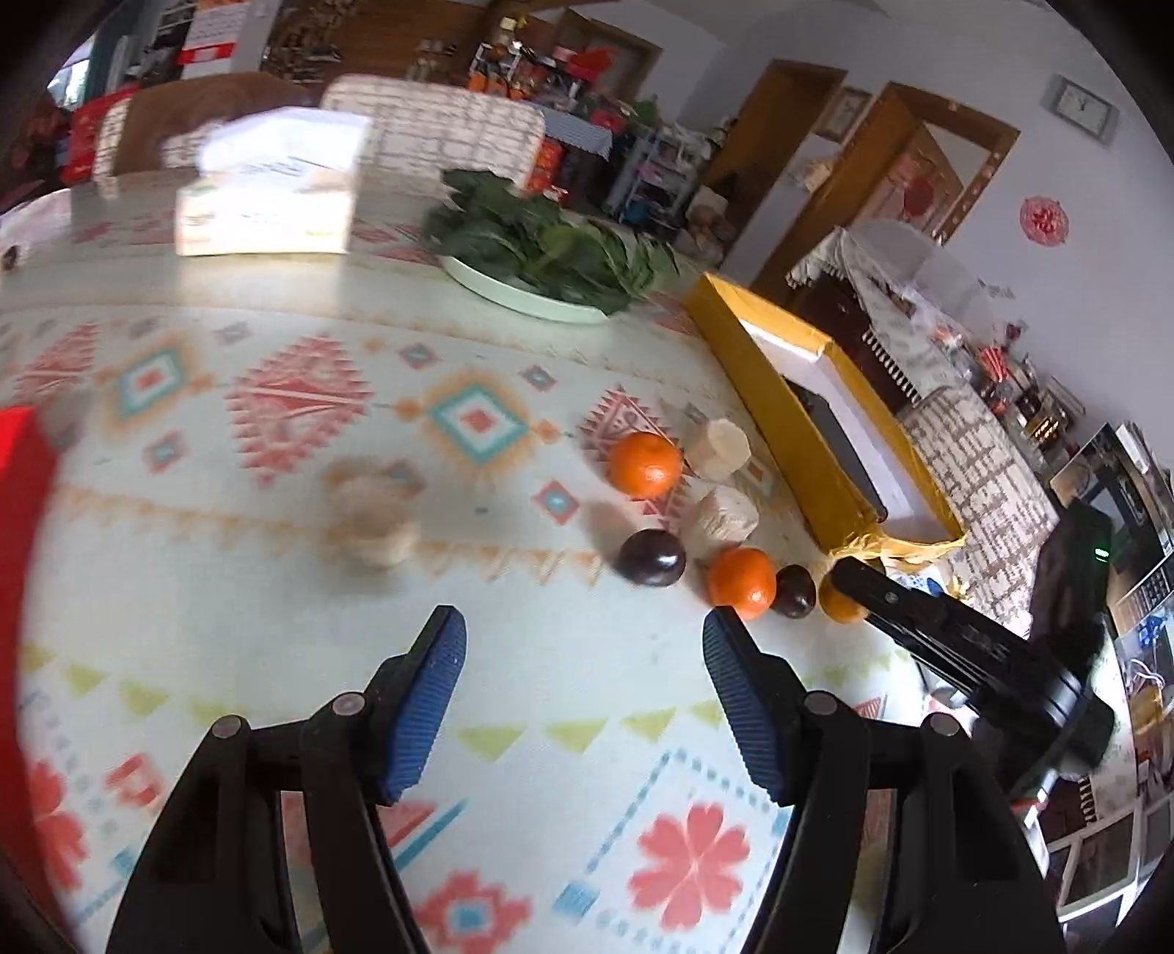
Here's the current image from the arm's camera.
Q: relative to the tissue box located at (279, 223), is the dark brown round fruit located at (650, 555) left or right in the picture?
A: Right
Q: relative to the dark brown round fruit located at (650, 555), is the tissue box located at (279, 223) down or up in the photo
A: Up
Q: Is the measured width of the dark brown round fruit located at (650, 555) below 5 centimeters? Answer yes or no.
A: Yes
